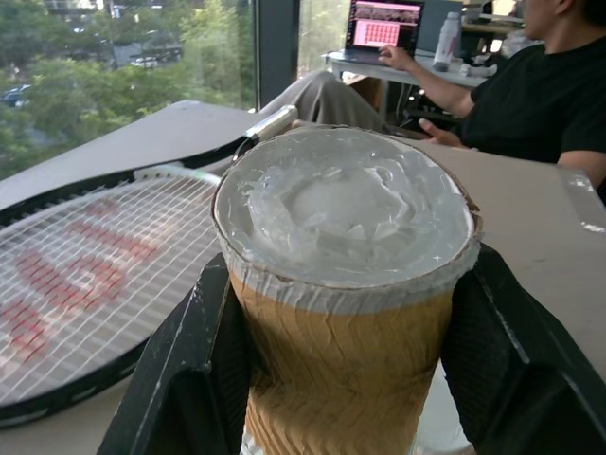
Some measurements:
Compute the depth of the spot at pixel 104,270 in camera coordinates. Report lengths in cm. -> 34.0 cm from the camera.
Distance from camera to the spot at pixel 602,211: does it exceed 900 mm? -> No.
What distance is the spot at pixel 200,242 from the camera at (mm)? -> The depth is 379 mm.
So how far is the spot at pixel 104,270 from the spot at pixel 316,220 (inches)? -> Around 12.9 in, point to point.
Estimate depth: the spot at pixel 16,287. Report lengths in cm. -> It's about 32.0 cm away.
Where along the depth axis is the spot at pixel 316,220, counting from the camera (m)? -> Roughly 0.072 m from the viewpoint.
